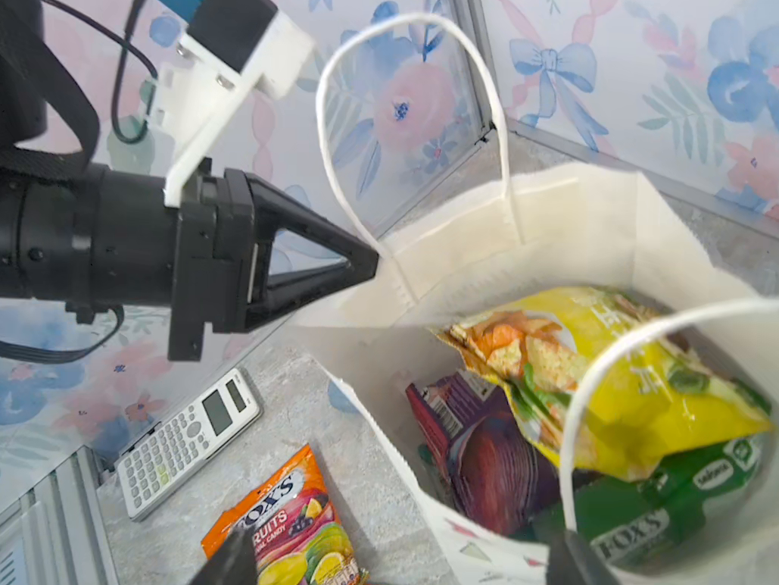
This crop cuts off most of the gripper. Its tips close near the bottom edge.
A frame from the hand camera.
[request] By how much, and which way, is the yellow snack packet at (666,408) off to the side of the gripper? (in centimetres)
[reply] 12.4cm right to line up with the yellow snack packet at (666,408).
[request] How much more must the gripper move forward for its fingers to be level with the yellow snack packet at (666,408)? (in centimetres)
[reply] Estimated 13.2cm.
